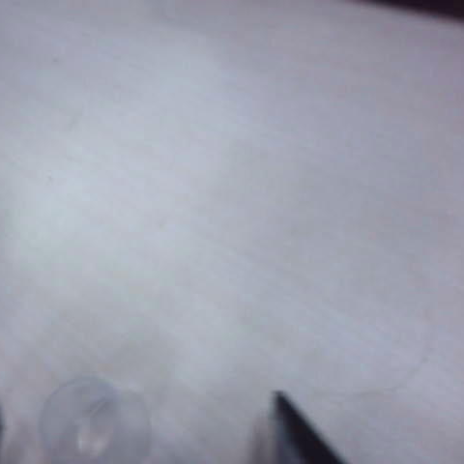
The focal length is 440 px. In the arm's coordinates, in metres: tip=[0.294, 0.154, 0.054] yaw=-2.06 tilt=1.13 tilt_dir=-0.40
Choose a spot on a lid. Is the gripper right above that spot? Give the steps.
Lid: at (95, 429)
Where the gripper would land: (167, 425)
Offset right in the image ≈ -0.021 m
Offset up in the image ≈ -0.001 m
Image right, in the arm's axes = (cos(yaw), sin(yaw)) = (cos(-2.06), sin(-2.06)) = (-0.470, -0.883)
Image up, in the arm's axes = (-sin(yaw), cos(yaw)) = (0.883, -0.470)
Move = offset right × image right + offset up × image up = -0.021 × (-0.470, -0.883) + (-0.001) × (0.883, -0.470) = (0.009, 0.019) m
New position = tip + move = (0.294, 0.154) + (0.009, 0.019) = (0.303, 0.173) m
Length of the move = √(0.009² + 0.019²) = 0.021 m
Lined up (within 0.02 m)? 0.021 ≥ 0.02, so no
